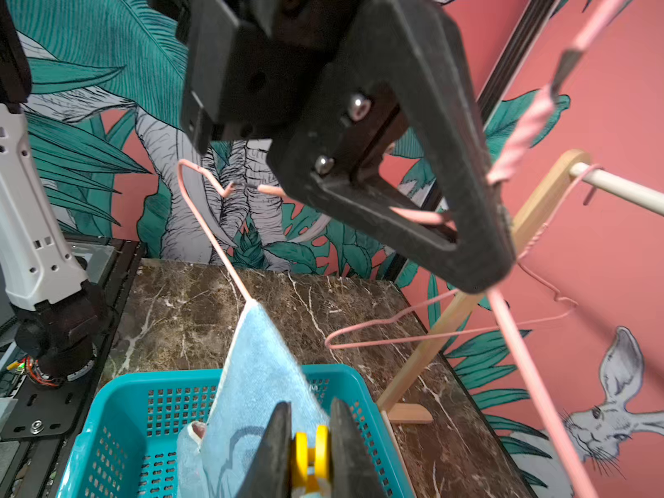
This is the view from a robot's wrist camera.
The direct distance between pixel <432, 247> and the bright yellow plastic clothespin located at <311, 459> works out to 69 mm.
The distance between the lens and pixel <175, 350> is 462 mm.
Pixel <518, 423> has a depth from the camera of 587 mm.
